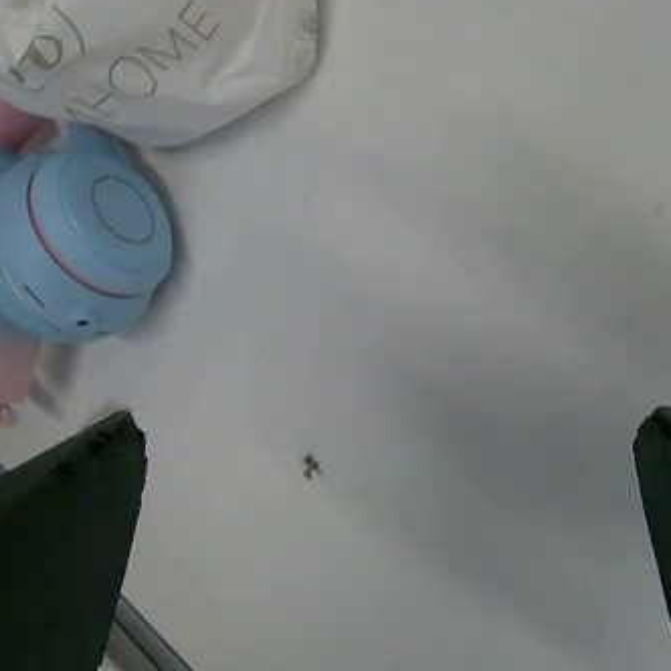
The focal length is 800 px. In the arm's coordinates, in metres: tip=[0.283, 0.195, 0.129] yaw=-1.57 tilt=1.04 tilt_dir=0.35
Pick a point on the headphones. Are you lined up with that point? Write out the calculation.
Headphones: at (31, 249)
Spot straight below the gripper: (597, 406)
Error right in the image ≈ -0.199 m
Error up in the image ≈ 0.063 m
Image right, in the arm's axes = (cos(yaw), sin(yaw)) = (cos(-1.57), sin(-1.57)) = (0.001, -1.000)
Image up, in the arm's axes = (-sin(yaw), cos(yaw)) = (1.000, 0.001)
Move = error right × image right + error up × image up = -0.199 × (0.001, -1.000) + 0.063 × (1.000, 0.001) = (0.063, 0.199) m
Target = tip + move = (0.283, 0.195) + (0.063, 0.199) = (0.346, 0.394) m
Length of the move = √(0.063² + 0.199²) = 0.209 m
Lined up (within 0.02 m)? 0.209 ≥ 0.02, so no
